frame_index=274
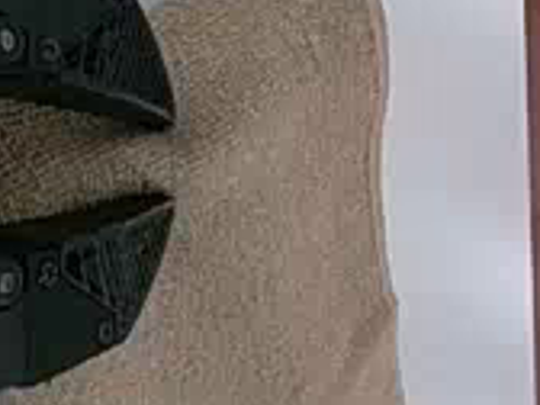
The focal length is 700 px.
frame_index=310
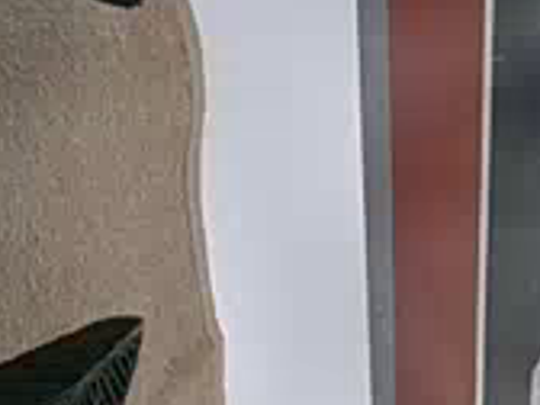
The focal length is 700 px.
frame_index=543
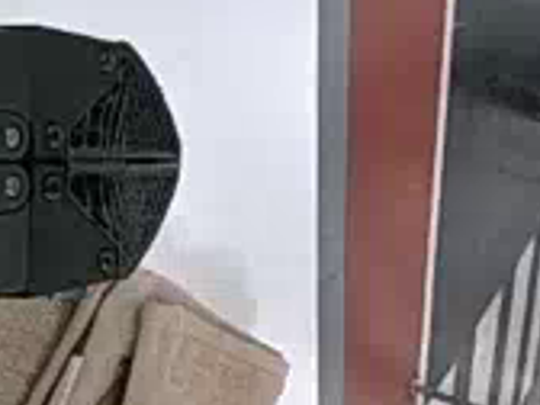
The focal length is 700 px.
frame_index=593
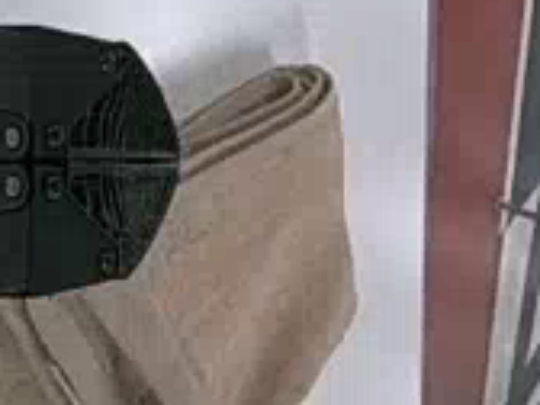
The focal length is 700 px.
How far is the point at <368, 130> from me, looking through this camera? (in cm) 47.9 centimetres
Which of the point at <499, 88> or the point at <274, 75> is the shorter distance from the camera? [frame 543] The point at <274, 75>
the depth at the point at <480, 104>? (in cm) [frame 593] 301.1 centimetres
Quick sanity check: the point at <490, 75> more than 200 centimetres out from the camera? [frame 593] Yes
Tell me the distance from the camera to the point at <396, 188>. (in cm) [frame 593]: 54.4 centimetres
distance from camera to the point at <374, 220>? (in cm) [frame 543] 280.2 centimetres
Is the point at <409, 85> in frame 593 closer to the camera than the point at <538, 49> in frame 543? Yes
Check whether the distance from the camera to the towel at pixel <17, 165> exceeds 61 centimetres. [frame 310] No
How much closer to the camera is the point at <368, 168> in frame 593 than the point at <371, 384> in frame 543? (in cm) 272.2 centimetres
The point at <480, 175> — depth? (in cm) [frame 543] 379.8 centimetres
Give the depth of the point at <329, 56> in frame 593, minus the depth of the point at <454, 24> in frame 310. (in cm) -219.5 centimetres
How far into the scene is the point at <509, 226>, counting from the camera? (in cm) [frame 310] 351.2 centimetres
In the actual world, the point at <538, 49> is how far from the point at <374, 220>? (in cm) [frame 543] 227.5 centimetres
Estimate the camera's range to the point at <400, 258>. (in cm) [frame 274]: 39.0 centimetres
